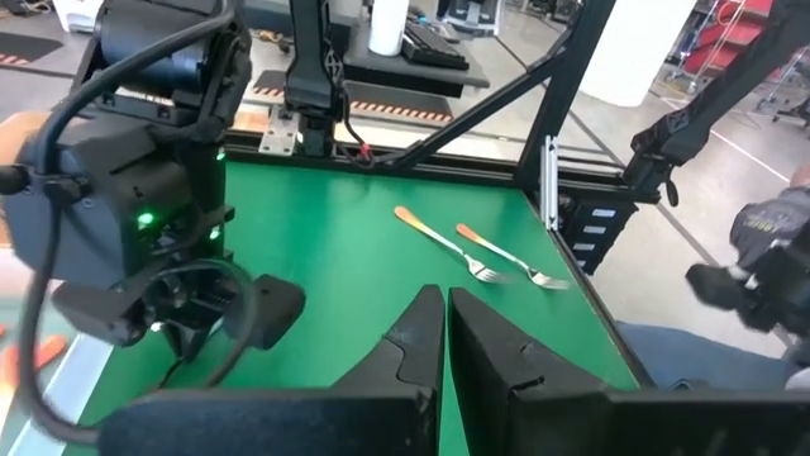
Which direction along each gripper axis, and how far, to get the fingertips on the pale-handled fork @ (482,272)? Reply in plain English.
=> Move 8.2 centimeters right, 17.1 centimeters down and 37.5 centimeters forward.
